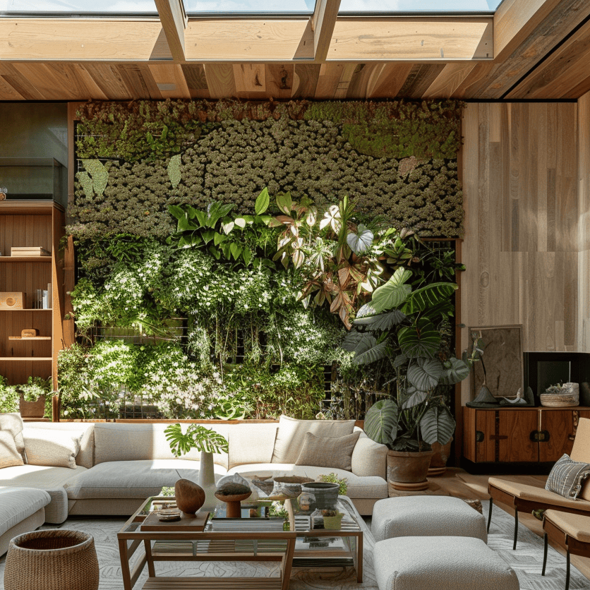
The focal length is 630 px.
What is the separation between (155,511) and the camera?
11.9 ft

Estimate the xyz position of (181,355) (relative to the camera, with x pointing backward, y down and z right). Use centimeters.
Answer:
(-656, 63, -119)

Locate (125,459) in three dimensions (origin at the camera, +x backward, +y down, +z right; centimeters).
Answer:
(-540, 143, -147)

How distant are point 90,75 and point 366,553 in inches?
195

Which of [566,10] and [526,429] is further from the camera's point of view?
[526,429]

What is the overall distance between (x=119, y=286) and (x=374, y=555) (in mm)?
4132

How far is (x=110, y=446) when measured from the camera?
541 cm

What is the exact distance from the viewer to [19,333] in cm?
679

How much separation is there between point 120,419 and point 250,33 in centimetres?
400

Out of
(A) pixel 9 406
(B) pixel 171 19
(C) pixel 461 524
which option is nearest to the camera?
(C) pixel 461 524

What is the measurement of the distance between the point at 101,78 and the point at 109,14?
0.74 meters

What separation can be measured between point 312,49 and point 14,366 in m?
4.46

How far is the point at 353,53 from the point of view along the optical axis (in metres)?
5.77

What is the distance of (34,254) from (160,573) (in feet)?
12.8

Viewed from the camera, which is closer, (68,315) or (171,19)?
(171,19)

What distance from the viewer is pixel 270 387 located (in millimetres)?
6544

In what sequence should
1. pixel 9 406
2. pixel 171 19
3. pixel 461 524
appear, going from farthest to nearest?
pixel 9 406
pixel 171 19
pixel 461 524

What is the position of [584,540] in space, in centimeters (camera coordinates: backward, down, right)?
(-332, 129, 152)

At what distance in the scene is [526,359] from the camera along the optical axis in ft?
23.1

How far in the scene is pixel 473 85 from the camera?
261 inches

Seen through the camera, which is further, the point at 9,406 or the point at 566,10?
the point at 9,406

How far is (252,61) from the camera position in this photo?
582cm

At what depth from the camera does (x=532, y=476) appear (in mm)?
6505
